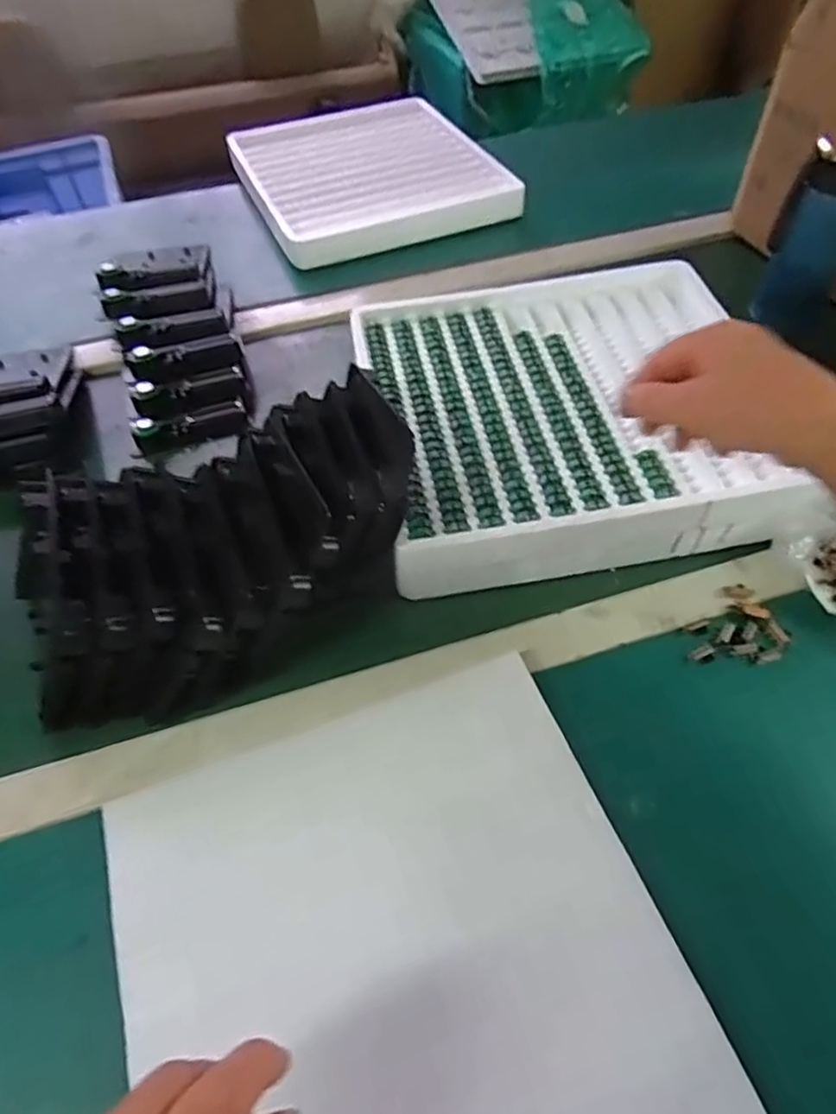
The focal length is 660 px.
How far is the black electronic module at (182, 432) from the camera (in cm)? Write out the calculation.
Endpoints: (132, 439), (250, 418)
Real span ≈ 10.9 cm
Span in the image = sqrt((250 - 132)^2 + (439 - 418)^2) = 120 px
Depth = focal length * real span / span in the image = 660 * 10.9 / 120 = 60.0 cm
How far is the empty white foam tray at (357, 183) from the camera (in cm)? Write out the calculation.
Endpoints: (265, 224), (510, 169)
Real span ≈ 32.0 cm
Span in the image = sqrt((510 - 265)^2 + (224 - 169)^2) = 251 px
Depth = focal length * real span / span in the image = 660 * 32.0 / 251 = 84.1 cm
